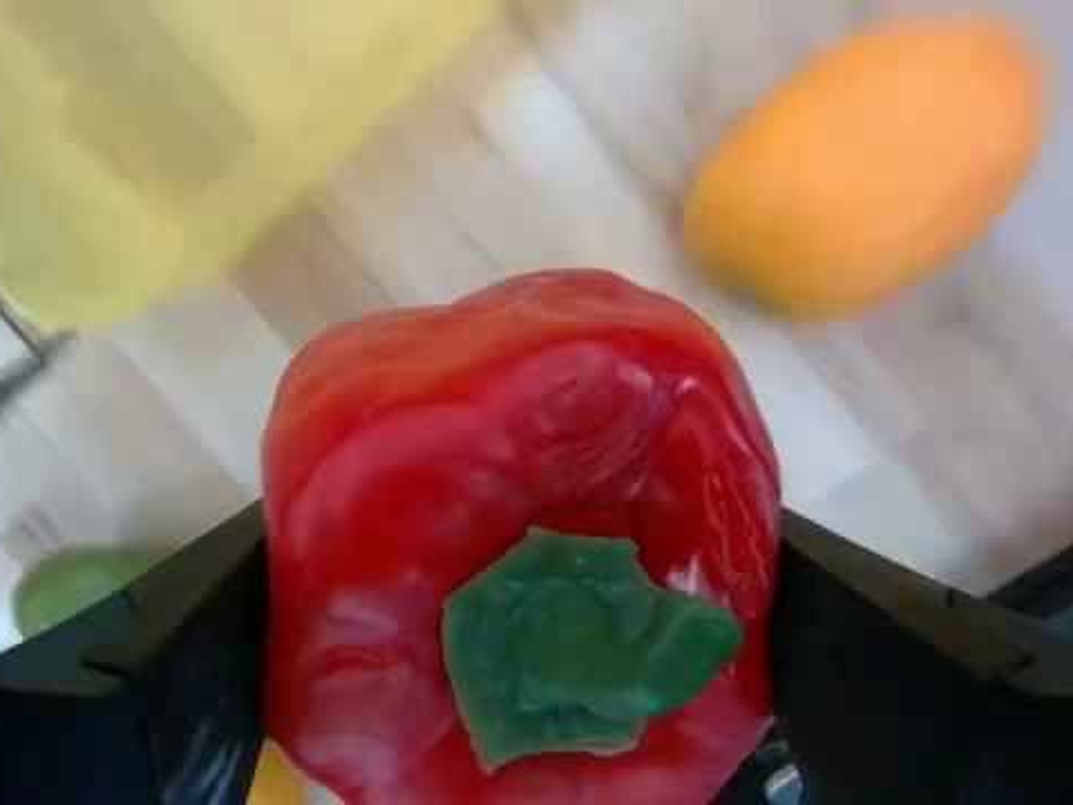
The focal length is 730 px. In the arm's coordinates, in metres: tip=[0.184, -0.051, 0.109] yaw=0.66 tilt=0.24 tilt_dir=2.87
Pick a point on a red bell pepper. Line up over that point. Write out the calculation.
Red bell pepper: at (524, 537)
Spot straight below the gripper: (507, 529)
Gap right in the picture ≈ 0.003 m
Gap up in the picture ≈ 0.010 m
Picture right, in the arm's axes = (cos(yaw), sin(yaw)) = (cos(0.66), sin(0.66)) = (0.790, 0.613)
Picture up, in the arm's axes = (-sin(yaw), cos(yaw)) = (-0.613, 0.790)
Move = gap right × picture right + gap up × picture up = 0.003 × (0.790, 0.613) + 0.010 × (-0.613, 0.790) = (-0.004, 0.010) m
Goal = tip + move = (0.184, -0.051) + (-0.004, 0.010) = (0.180, -0.041) m
Length of the move = √((-0.004)² + 0.010²) = 0.011 m
Lined up already (within 0.02 m)? 0.011 < 0.02, so yes
